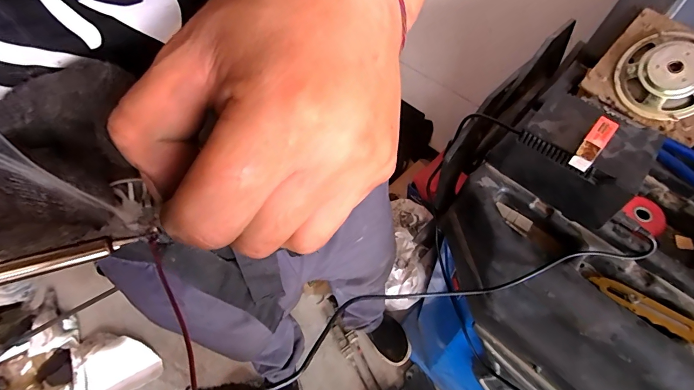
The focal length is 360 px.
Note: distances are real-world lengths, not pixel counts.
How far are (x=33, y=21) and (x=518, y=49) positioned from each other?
0.99 metres

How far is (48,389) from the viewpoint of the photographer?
119.7 centimetres

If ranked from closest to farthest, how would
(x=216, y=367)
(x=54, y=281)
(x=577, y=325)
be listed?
(x=577, y=325) < (x=216, y=367) < (x=54, y=281)

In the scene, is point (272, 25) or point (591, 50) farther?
point (591, 50)

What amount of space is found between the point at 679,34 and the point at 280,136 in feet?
2.06

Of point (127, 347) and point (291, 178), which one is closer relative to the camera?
point (291, 178)

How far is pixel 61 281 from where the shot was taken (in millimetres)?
1372

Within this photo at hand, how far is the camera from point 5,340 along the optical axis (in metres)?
1.32

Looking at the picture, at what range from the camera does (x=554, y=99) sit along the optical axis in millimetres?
451

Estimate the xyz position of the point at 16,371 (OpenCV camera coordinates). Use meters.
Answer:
(-1.034, 0.554, 1.248)

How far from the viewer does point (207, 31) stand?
0.12 metres

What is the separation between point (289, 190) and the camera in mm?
122

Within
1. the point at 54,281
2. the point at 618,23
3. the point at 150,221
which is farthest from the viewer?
the point at 54,281

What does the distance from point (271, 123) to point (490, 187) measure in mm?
460

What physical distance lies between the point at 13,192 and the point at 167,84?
7.0cm

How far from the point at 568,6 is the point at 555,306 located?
27.21 inches

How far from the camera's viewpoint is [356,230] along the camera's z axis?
52.6 centimetres

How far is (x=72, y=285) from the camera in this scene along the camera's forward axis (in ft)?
4.47

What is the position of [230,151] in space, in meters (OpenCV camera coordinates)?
(-0.032, -0.012, 0.104)

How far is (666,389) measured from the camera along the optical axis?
14.89 inches

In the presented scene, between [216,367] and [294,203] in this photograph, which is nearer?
[294,203]

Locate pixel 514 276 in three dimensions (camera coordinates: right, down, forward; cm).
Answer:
(21.9, 10.6, 46.1)

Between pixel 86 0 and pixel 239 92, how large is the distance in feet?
0.35
